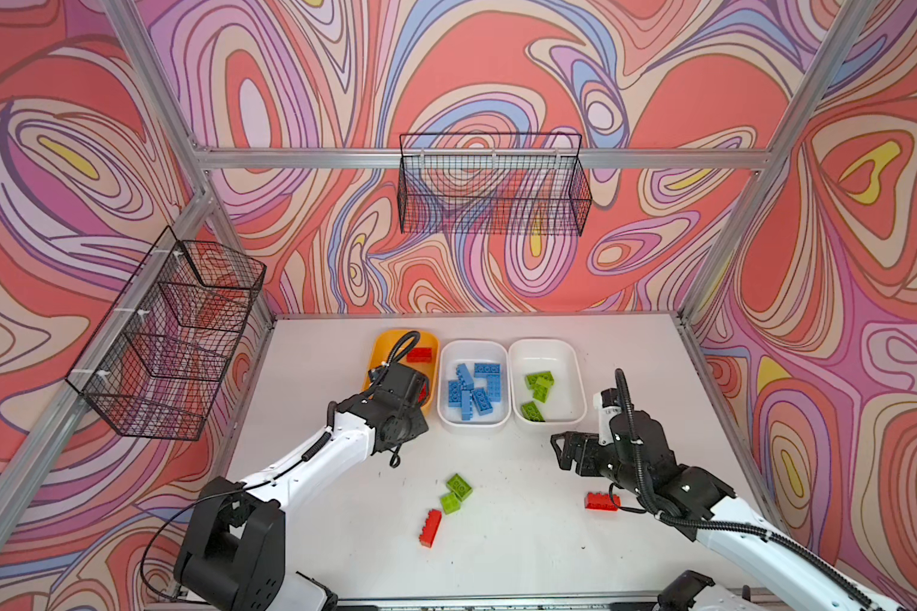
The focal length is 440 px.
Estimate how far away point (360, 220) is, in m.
1.065
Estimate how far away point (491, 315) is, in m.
1.293
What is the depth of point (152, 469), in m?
0.808
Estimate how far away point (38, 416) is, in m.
0.587
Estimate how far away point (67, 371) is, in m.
0.587
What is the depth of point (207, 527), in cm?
43.8
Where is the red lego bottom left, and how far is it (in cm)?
(430, 526), 83.8 cm
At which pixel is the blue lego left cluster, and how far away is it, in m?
(454, 389), 1.050 m
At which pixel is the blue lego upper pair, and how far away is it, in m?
(465, 376), 1.078 m
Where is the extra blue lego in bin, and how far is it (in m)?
(495, 382), 1.078 m
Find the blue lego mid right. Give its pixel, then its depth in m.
(480, 370), 1.088 m
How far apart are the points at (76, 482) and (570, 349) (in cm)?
97.0
